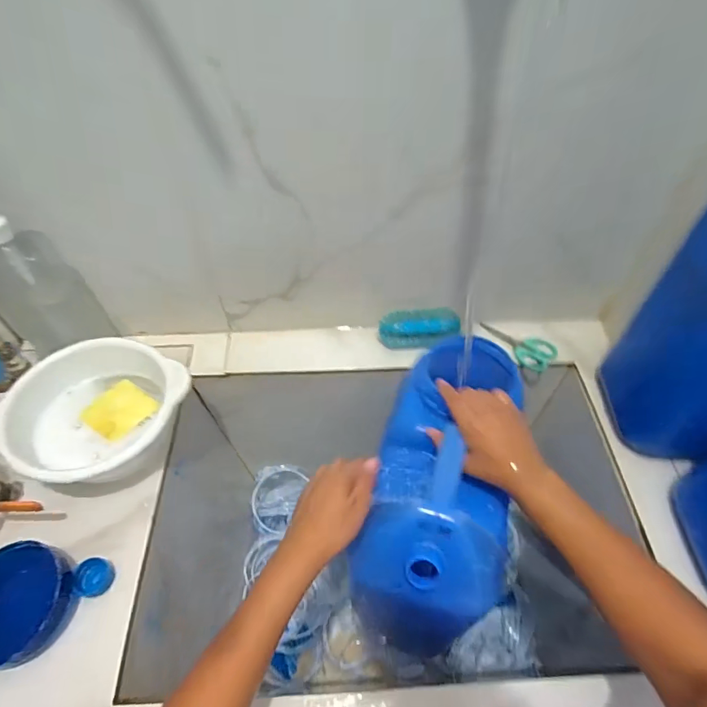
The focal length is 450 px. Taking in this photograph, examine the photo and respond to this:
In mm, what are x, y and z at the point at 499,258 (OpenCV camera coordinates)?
(211, -130, 661)

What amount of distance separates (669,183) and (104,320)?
75.1cm

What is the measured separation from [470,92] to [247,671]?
0.56 m

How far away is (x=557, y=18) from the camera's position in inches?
20.24

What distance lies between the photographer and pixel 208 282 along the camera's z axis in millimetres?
669

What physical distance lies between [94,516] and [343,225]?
19.40 inches

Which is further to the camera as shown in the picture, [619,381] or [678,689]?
[619,381]

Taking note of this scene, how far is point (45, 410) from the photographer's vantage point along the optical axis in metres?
0.58

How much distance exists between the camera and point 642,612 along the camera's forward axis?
1.035 ft

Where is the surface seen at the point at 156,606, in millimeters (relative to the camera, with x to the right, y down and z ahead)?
(-236, 305, 504)

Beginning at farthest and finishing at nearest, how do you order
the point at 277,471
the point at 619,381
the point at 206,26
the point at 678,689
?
the point at 277,471, the point at 619,381, the point at 206,26, the point at 678,689

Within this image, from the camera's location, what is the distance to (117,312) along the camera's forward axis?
2.266ft

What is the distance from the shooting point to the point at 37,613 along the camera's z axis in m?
0.43

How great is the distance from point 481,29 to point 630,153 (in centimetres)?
23.4

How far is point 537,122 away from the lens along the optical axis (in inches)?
22.35

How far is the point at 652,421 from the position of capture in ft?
1.76

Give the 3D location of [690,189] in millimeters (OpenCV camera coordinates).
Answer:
(385, -182, 530)

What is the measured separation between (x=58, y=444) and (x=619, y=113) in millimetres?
768

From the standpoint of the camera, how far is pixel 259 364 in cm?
71.3

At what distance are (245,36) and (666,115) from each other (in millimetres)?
442

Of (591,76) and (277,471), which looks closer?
(591,76)

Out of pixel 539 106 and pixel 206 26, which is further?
pixel 539 106

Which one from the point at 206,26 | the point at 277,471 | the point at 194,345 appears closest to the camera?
the point at 206,26
